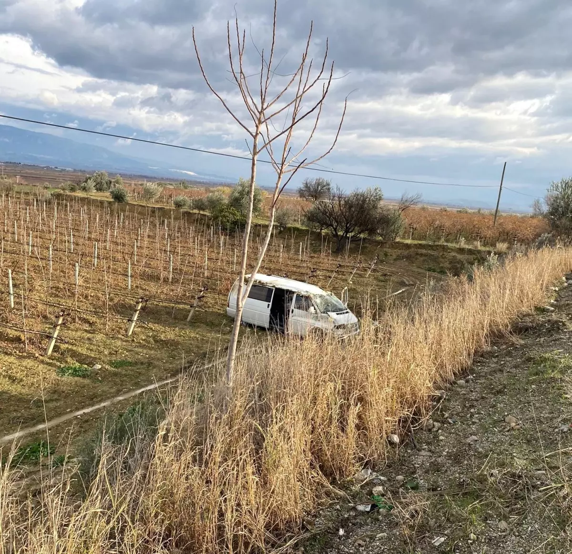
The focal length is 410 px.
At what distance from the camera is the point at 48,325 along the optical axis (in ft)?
26.7

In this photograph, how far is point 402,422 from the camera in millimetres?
4043

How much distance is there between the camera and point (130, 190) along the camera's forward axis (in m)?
36.9

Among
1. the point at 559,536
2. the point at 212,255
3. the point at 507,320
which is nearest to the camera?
the point at 559,536

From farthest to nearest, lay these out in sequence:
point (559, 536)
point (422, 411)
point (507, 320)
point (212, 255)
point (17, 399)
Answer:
point (212, 255), point (507, 320), point (17, 399), point (422, 411), point (559, 536)

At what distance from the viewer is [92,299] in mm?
10039

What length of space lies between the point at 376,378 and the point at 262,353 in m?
1.16

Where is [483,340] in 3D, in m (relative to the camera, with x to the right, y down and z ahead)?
(2.91, 0.94, 6.04)

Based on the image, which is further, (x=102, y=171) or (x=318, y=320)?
(x=102, y=171)

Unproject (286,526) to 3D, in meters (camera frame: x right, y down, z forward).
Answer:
(0.00, 1.71, 2.81)

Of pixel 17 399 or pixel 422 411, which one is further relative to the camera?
pixel 17 399

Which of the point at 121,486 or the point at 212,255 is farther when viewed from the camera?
the point at 212,255

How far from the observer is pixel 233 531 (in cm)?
245

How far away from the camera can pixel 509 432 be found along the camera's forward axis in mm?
3605

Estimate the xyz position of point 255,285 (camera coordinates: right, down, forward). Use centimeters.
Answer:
(-70, 20, 935)

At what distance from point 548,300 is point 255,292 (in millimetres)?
6086

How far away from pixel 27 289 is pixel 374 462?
27.8 ft

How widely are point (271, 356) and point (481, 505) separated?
2.06 m

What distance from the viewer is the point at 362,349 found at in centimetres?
422

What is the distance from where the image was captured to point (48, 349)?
6.99m

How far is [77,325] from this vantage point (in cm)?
844

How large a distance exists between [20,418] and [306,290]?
5.62 metres

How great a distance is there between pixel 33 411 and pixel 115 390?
1084 millimetres
